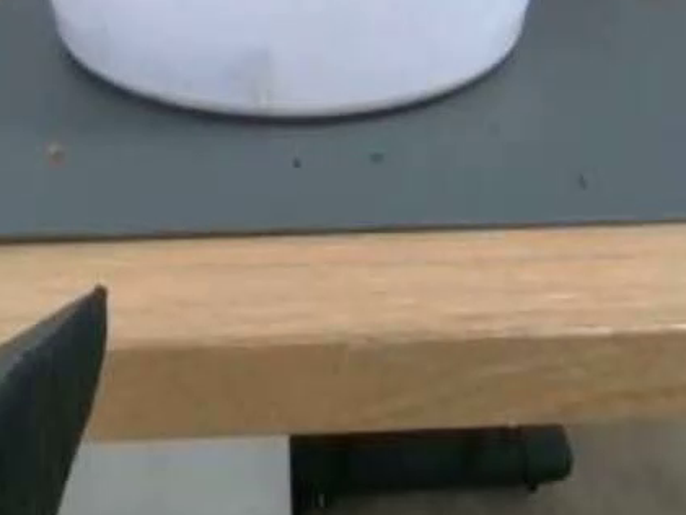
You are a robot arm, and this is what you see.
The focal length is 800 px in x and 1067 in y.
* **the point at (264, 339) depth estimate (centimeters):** 19.4
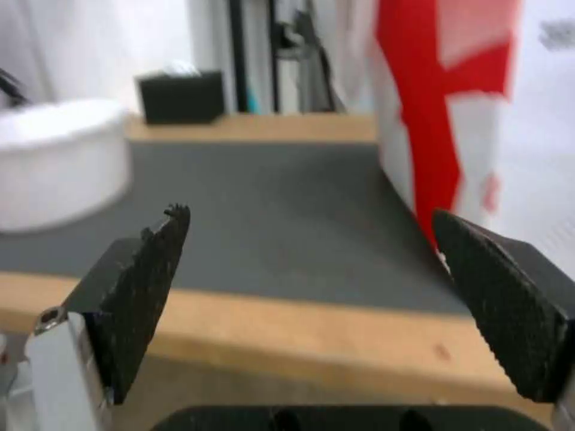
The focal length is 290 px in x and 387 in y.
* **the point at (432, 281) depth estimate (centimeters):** 28.9
